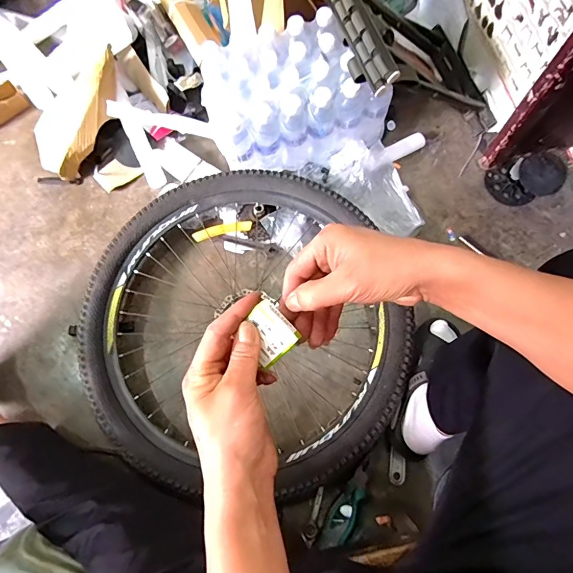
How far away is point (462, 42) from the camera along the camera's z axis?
3.220 ft

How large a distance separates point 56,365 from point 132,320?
189 mm

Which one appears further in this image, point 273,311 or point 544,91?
point 544,91

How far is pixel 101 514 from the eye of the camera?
57.6 cm

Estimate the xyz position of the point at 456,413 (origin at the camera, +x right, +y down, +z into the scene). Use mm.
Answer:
(251, 188, 590)

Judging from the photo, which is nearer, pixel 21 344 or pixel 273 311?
pixel 273 311

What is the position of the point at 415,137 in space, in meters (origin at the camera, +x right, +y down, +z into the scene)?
(0.312, -0.361, 0.965)

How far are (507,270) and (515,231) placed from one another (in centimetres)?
71.6

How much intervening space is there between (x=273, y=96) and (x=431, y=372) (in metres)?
0.61

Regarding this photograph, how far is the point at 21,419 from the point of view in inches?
32.07

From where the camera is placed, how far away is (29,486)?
635mm

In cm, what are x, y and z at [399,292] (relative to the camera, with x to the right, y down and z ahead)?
(9.0, 0.5, 31.8)

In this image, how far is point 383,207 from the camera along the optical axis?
2.982 ft

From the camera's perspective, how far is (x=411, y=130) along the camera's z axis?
100.7 centimetres

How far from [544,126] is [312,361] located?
2.399 feet

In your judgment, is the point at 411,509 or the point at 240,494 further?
the point at 411,509

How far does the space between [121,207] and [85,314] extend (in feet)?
0.97

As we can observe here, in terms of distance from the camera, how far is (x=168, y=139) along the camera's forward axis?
97.1 centimetres

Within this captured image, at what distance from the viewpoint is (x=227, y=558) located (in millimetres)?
278

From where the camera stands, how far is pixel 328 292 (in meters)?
0.32

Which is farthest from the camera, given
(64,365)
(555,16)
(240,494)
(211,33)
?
(211,33)

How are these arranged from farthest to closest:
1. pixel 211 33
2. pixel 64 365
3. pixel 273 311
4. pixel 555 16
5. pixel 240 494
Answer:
pixel 211 33 → pixel 64 365 → pixel 555 16 → pixel 273 311 → pixel 240 494

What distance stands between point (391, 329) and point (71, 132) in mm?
825
